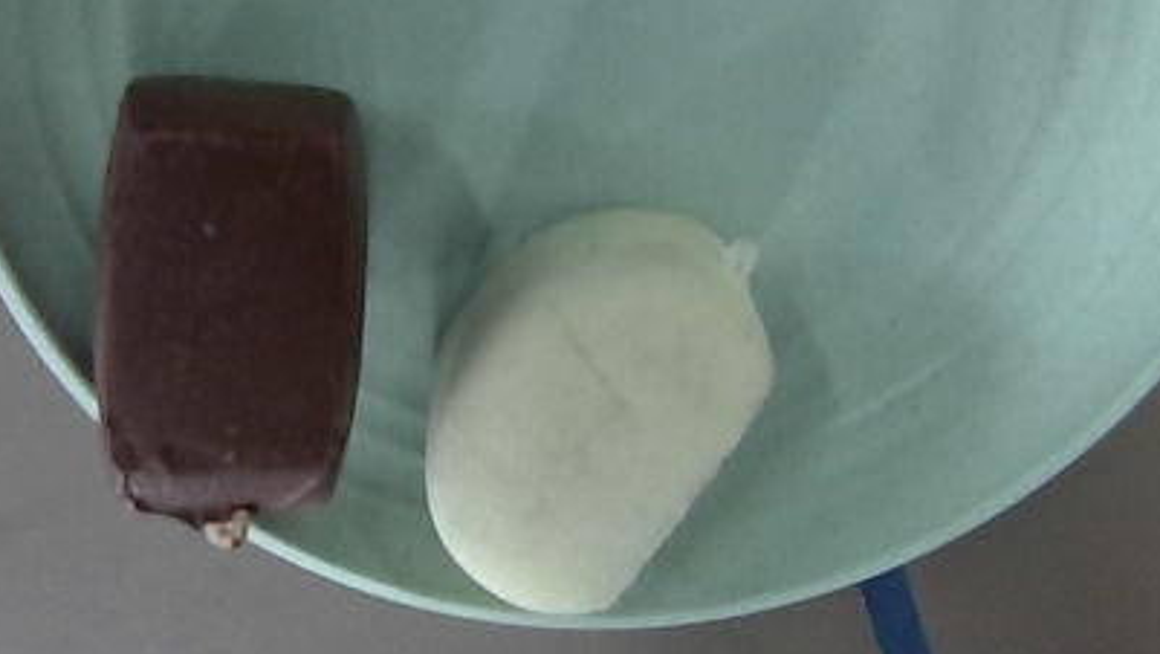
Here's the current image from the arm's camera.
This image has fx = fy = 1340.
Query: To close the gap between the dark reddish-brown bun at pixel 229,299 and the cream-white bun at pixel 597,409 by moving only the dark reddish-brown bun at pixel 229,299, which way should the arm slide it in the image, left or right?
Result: right
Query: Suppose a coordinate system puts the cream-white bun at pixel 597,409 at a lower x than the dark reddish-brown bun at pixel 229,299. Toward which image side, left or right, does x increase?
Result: left
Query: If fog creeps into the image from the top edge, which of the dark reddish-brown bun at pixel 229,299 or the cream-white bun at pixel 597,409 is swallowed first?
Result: the dark reddish-brown bun
